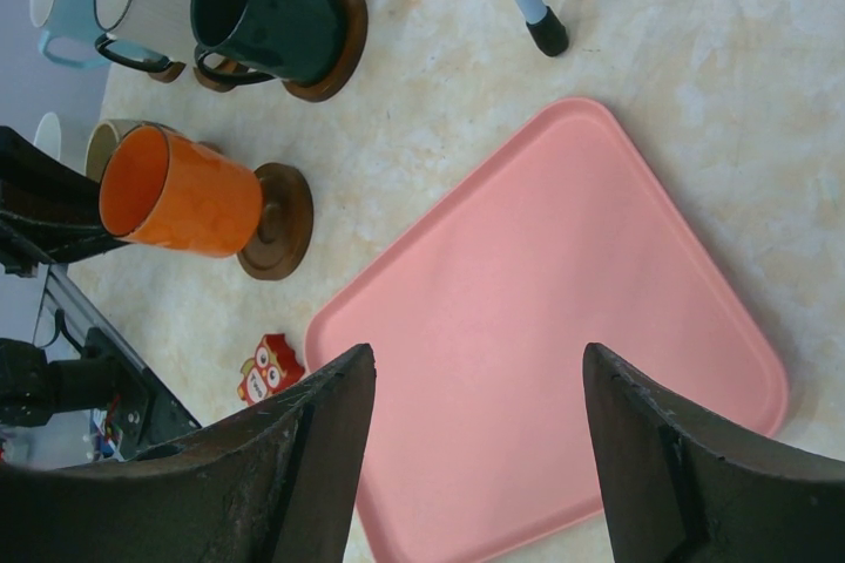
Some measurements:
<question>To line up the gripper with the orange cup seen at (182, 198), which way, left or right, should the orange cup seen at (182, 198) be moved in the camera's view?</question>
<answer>Right</answer>
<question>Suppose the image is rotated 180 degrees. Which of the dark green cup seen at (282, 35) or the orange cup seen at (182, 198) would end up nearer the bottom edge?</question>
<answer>The dark green cup</answer>
